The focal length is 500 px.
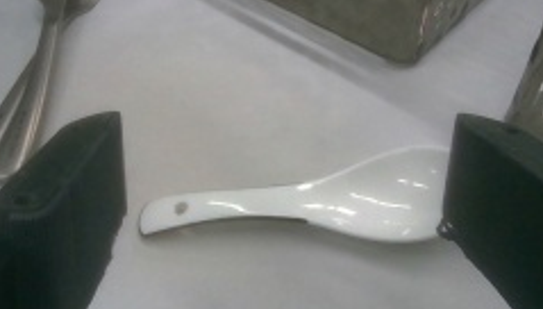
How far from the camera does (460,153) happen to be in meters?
0.096

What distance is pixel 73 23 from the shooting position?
30.4 cm

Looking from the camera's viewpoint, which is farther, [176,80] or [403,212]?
[176,80]

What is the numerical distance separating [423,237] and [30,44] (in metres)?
0.249

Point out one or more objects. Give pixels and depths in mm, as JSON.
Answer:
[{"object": "white spoon", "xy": [328, 201], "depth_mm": 214}]

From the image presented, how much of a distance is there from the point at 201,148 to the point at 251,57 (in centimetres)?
6.9

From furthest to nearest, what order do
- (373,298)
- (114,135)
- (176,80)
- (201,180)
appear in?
(176,80)
(201,180)
(373,298)
(114,135)

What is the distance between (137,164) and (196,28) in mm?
106

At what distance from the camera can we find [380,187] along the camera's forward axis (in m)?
0.213

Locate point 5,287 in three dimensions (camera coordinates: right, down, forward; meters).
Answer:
(-0.037, 0.018, 0.067)

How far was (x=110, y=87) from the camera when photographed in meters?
0.266

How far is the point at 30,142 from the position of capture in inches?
9.45

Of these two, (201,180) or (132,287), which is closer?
(132,287)

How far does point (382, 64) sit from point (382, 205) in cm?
9.2

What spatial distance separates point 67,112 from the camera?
25.5 cm

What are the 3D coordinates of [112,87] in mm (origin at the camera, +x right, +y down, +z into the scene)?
(-88, -37, 265)

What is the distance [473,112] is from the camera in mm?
246

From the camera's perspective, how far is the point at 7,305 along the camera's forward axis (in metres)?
0.068
